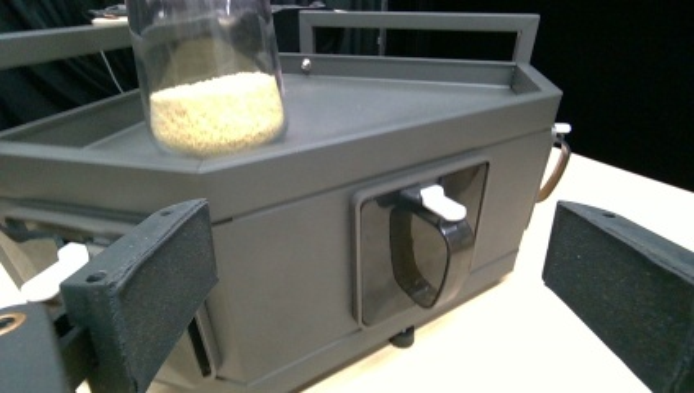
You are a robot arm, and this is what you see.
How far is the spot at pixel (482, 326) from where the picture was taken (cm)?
Somewhere near 21.6 cm.
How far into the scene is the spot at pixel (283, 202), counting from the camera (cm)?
About 12.6 cm from the camera.
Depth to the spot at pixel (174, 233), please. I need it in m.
About 0.077 m from the camera.
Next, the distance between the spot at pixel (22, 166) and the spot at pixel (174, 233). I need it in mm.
I'd say 101 mm.
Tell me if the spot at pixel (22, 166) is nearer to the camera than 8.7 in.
yes
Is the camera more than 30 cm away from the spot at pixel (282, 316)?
no
